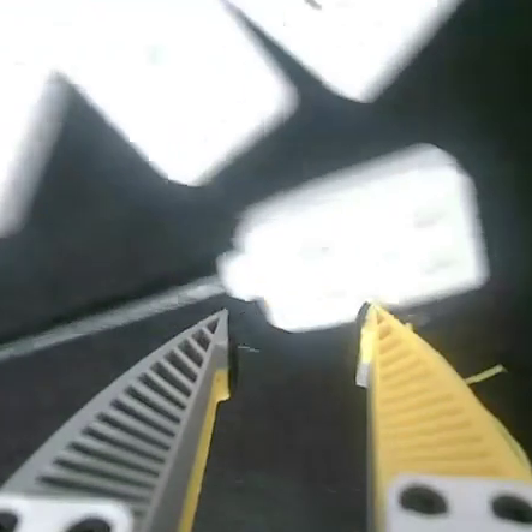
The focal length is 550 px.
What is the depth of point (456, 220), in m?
0.14
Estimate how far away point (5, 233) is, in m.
0.14
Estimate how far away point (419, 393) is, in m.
0.10
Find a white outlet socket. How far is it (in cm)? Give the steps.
Location: (364, 240)
Opposite edges: (222, 280), (476, 208)
Size in the image = sqrt((476 - 222)**2 + (280 - 208)**2) = 264 px
Actual size ~ 6.6 cm
Distance = focal length * actual size / size in the image = 550 * 6.6 / 264 = 13.8 cm
